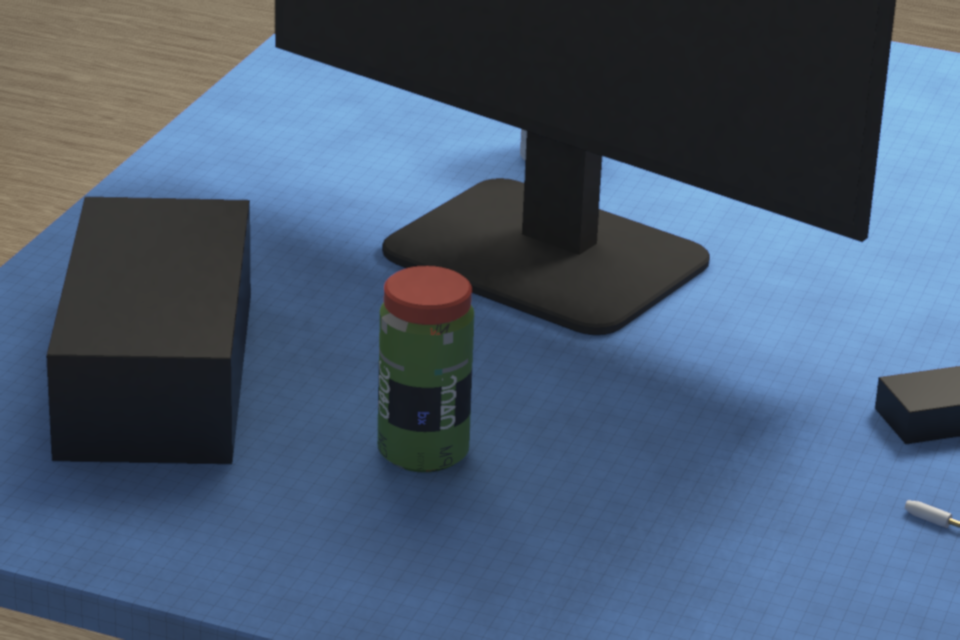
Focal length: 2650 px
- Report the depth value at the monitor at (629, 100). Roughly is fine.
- 197 centimetres.
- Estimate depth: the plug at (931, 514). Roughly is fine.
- 177 centimetres.
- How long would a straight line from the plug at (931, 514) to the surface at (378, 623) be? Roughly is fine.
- 39 centimetres.
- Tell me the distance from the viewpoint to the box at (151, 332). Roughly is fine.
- 179 centimetres.
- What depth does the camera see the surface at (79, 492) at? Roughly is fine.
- 177 centimetres.
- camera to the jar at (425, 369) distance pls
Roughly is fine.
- 176 centimetres.
